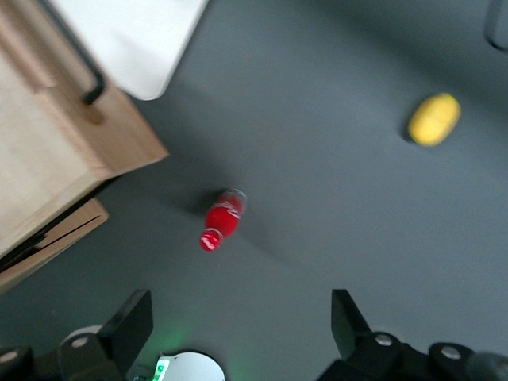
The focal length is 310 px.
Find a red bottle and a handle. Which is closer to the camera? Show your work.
Red bottle: at (223, 216), depth ≈ 48.2 cm
Handle: at (92, 95), depth ≈ 30.4 cm
Depths: 30.4 < 48.2
Answer: handle
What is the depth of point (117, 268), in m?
0.674
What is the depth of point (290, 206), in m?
0.600
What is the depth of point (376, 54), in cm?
51.1
